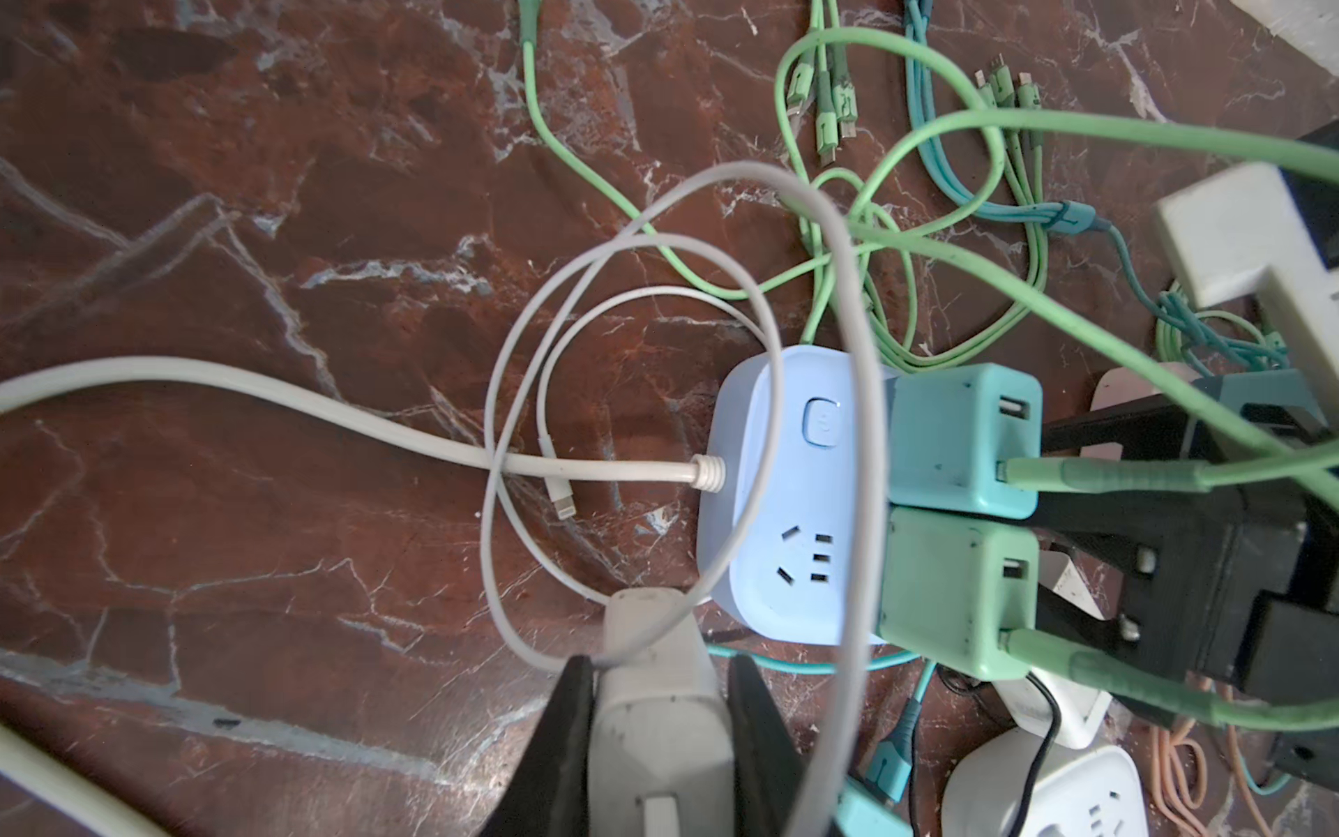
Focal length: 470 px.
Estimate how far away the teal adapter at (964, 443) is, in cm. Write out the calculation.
True size ≈ 3.9 cm
Edge pixels: (960, 511), (969, 366)
Apparent size = √((969 - 960)² + (511 - 366)²) = 145 px
Depth = focal length · true size / apparent size = 470 · 3.9 / 145 = 12.6 cm
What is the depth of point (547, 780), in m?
0.064
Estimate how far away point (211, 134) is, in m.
0.141
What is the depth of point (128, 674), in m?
0.129
